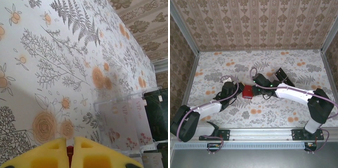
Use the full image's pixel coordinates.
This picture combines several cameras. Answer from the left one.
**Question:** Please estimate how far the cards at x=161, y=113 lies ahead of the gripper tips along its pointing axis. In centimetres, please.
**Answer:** About 18.7 cm.

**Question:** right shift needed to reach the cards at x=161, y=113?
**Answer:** Yes.

